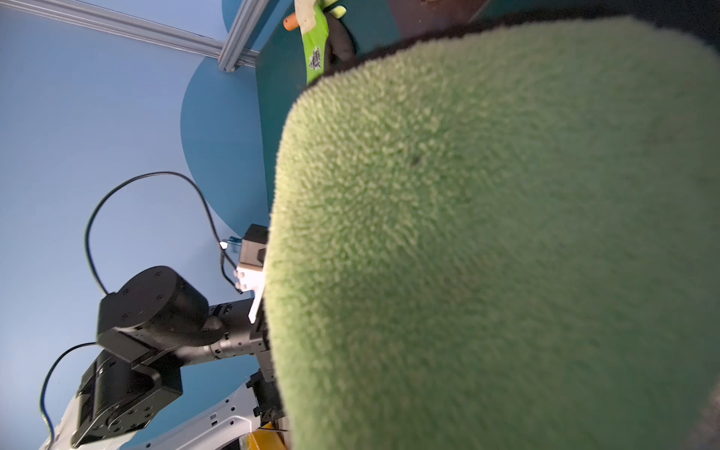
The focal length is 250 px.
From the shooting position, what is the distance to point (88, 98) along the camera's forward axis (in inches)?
23.32

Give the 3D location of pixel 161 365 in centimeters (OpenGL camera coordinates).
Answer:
(-18.7, -13.0, -23.8)

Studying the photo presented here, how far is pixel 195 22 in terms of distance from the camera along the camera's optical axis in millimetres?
661

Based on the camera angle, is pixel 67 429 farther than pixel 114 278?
No

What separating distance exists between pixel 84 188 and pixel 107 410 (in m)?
0.594

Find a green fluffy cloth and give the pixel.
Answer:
(487,253)

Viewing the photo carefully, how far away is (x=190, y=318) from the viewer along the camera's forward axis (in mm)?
235

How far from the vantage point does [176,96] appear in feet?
2.306

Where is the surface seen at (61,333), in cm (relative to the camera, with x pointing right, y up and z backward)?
(-68.3, -24.7, -57.8)

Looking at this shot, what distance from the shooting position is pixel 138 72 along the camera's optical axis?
2.129ft

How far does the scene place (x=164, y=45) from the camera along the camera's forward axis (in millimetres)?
674

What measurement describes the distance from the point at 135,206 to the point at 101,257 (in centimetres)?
13.3

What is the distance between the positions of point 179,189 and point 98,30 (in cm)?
37.7

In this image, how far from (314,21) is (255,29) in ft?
0.937

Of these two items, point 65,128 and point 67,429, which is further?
point 65,128

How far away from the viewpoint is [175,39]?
67.2 centimetres

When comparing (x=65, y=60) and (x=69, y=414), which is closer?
(x=69, y=414)

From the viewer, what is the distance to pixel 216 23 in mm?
668
